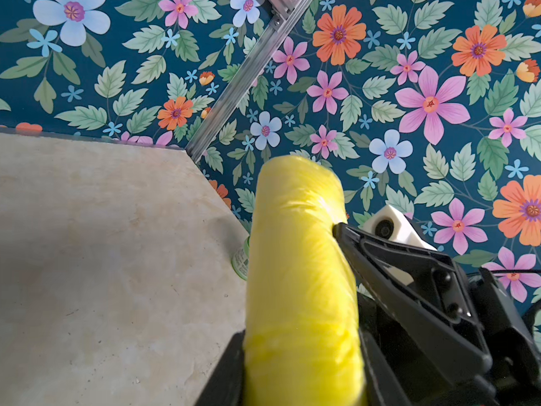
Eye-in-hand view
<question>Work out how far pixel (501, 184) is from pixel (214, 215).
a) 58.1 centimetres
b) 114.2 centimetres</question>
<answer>a)</answer>
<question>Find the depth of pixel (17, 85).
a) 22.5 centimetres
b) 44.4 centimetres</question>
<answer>b)</answer>
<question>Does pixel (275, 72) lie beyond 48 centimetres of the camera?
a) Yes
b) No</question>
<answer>a)</answer>
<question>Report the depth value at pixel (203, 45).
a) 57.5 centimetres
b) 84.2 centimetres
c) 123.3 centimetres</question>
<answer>a)</answer>
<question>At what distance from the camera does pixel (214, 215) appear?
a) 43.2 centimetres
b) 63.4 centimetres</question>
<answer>b)</answer>
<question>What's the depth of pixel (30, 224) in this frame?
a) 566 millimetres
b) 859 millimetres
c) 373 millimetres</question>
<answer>c)</answer>
